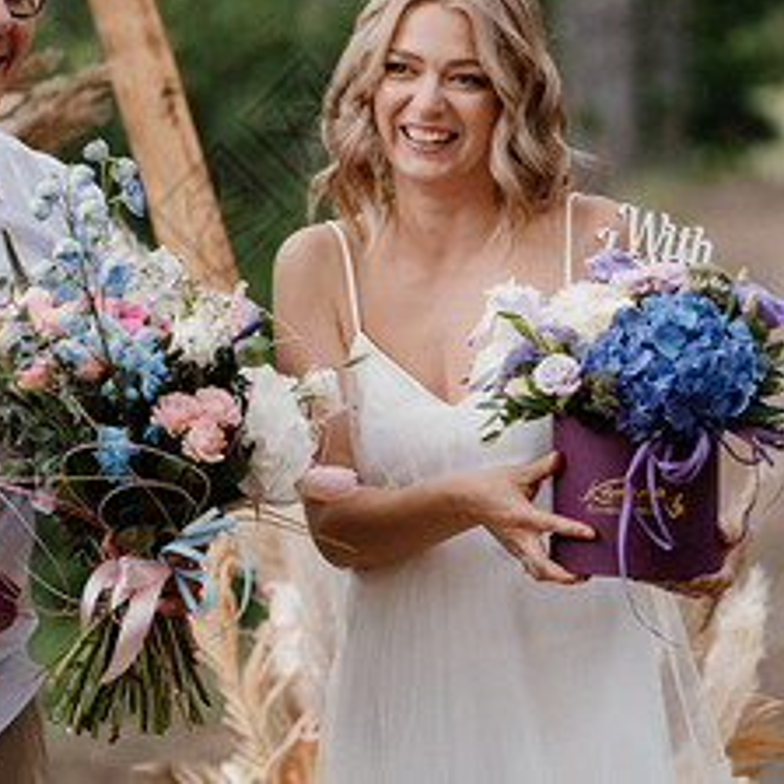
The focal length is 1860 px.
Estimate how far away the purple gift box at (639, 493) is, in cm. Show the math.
Endpoints: (552, 501), (719, 501)
Physical size ≈ 25.7 cm
Apparent size = 719 - 552 = 167 px
Distance = focal length · physical size / apparent size = 1860 · 25.7 / 167 = 286.2 cm
